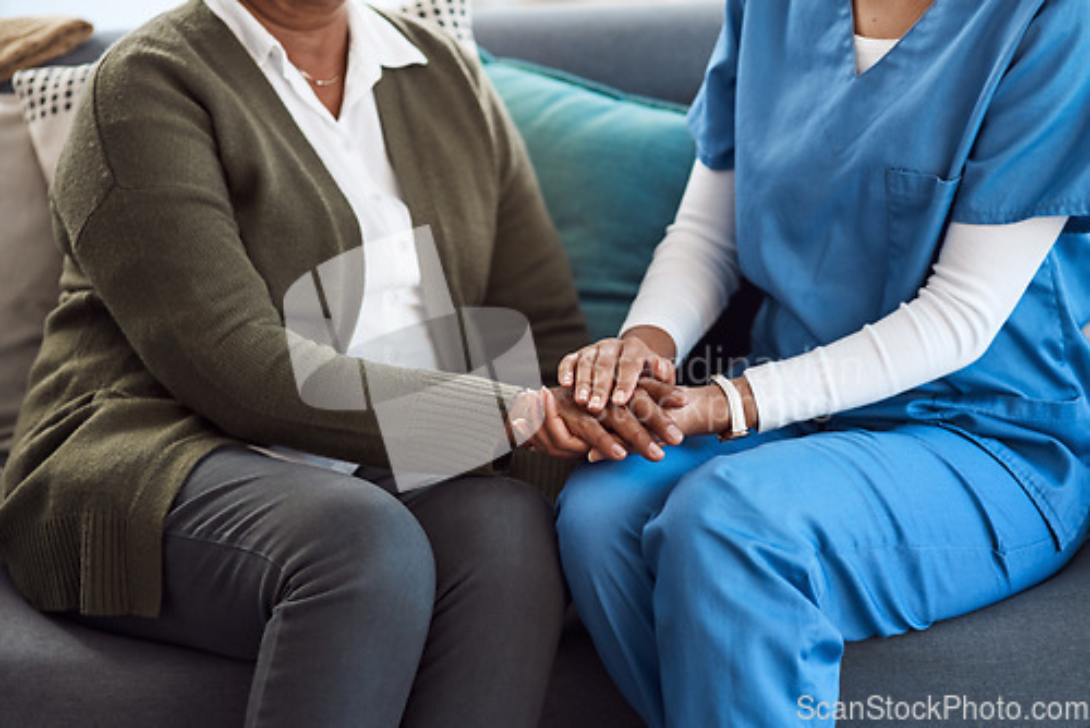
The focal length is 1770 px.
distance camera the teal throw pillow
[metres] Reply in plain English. The z-distance from the camera to the teal throw pillow is 2.81 m.
